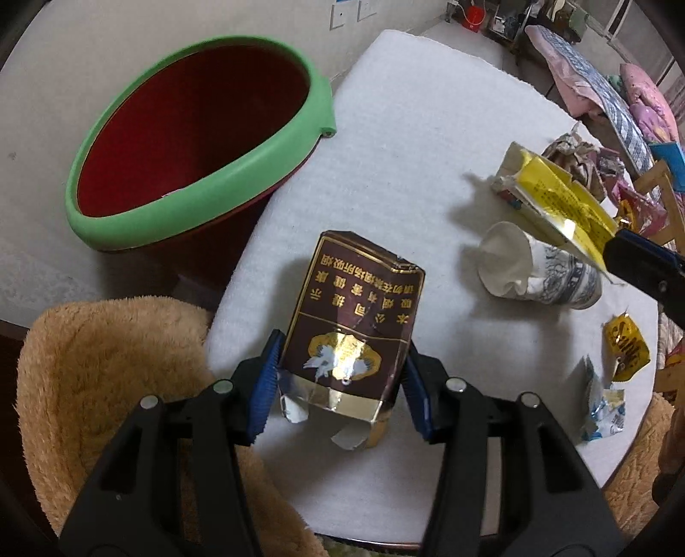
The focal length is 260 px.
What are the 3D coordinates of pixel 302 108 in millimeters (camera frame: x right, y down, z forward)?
(-25, -104, 144)

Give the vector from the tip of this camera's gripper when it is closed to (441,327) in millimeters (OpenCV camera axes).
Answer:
(56, -3, 8)

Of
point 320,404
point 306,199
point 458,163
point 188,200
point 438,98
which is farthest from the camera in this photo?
point 438,98

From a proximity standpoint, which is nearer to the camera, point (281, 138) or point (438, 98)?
point (281, 138)

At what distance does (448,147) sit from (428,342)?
150mm

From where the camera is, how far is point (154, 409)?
2.25 inches

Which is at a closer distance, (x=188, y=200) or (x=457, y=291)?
(x=188, y=200)

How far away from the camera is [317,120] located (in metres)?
0.156

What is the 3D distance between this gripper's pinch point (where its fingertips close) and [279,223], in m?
0.074

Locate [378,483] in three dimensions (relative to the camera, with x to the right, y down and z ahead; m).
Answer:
(0.020, 0.117, 0.108)

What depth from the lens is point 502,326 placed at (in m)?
0.141

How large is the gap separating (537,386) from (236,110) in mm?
404

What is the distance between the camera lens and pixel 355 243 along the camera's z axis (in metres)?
0.113

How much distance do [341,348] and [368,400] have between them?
0.023 m

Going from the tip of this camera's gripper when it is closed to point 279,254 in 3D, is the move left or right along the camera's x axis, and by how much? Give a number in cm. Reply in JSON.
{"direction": "left", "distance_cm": 3.4}

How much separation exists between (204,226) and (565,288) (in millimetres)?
216

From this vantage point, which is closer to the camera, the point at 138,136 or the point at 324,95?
the point at 324,95

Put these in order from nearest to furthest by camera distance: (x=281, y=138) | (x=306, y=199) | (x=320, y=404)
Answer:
(x=320, y=404) → (x=281, y=138) → (x=306, y=199)

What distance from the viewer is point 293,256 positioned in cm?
14.4

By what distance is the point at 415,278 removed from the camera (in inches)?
4.26

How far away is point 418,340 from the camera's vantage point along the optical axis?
5.31 inches

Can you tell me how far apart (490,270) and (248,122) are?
309 millimetres

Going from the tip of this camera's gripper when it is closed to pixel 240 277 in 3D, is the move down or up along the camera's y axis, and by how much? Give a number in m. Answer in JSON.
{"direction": "up", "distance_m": 0.031}

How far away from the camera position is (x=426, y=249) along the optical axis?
152mm

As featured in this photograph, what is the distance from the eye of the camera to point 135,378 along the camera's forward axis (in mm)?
79

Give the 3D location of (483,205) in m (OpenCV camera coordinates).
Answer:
(0.103, -0.047, 0.167)

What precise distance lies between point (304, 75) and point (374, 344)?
203 millimetres
